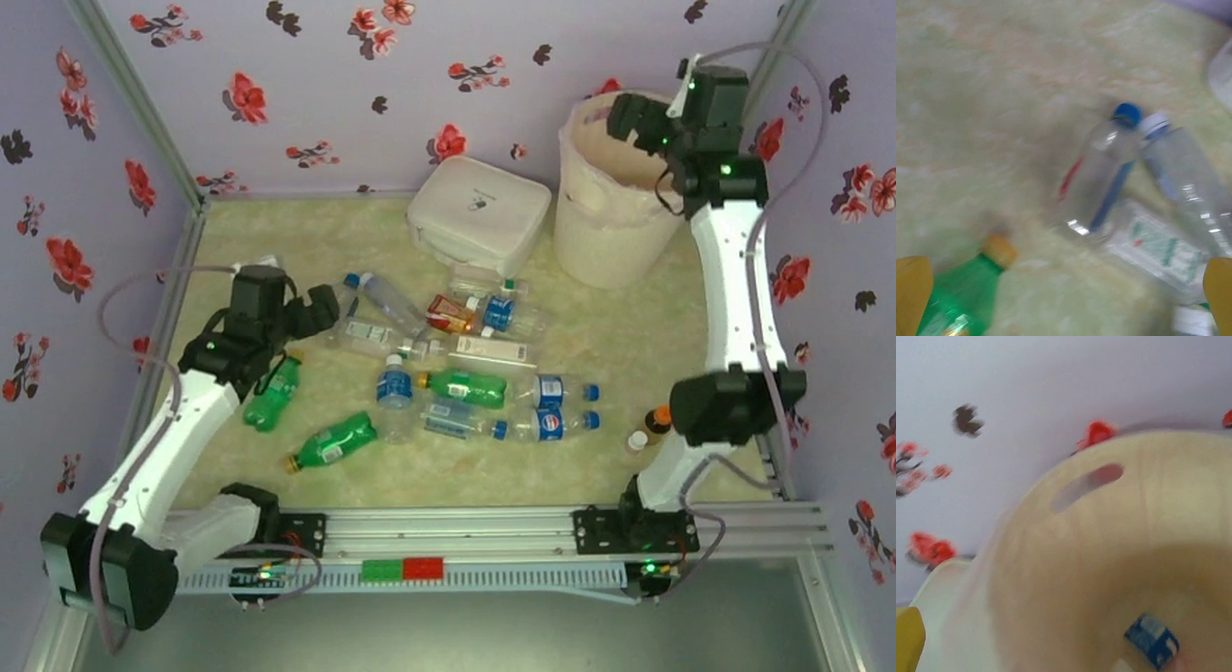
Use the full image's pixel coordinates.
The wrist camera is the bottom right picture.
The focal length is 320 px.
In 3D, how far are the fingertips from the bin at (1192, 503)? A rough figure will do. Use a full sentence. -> The separation between the fingertips and the bin at (1192, 503) measures 30 cm.
